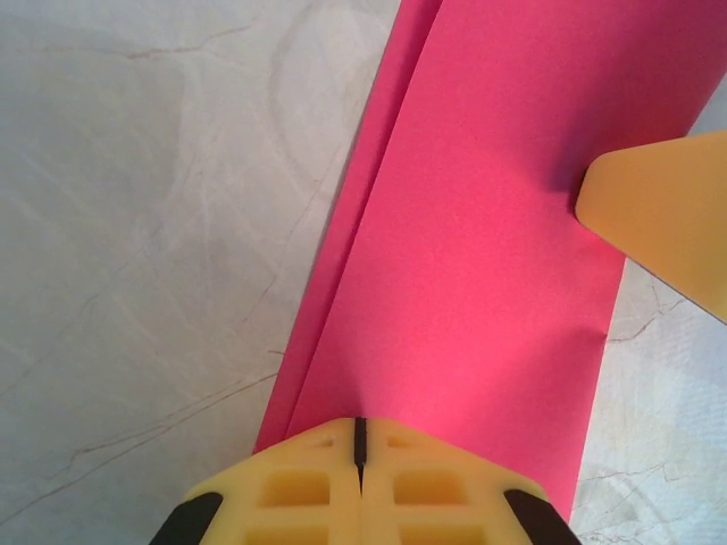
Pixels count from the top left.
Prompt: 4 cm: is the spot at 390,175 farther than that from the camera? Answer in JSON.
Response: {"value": true}

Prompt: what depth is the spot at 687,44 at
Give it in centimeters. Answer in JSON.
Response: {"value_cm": 11.8}

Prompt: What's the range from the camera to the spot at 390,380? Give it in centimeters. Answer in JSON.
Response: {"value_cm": 9.4}

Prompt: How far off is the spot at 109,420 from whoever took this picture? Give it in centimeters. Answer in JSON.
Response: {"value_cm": 6.7}

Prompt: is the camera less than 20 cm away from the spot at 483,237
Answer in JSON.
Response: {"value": true}

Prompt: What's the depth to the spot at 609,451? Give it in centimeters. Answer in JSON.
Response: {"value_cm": 16.3}

